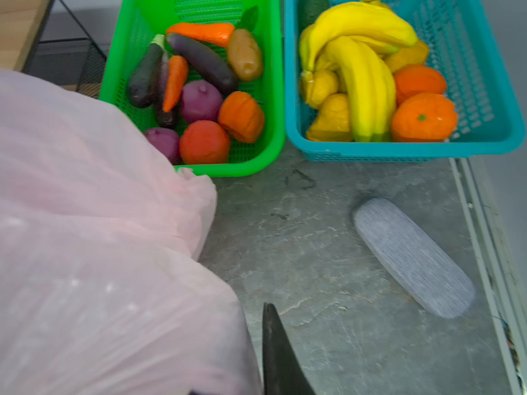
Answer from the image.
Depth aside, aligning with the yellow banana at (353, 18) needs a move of fourteen centimetres to the right and fifteen centimetres up.
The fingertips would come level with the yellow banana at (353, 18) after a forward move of thirty centimetres.
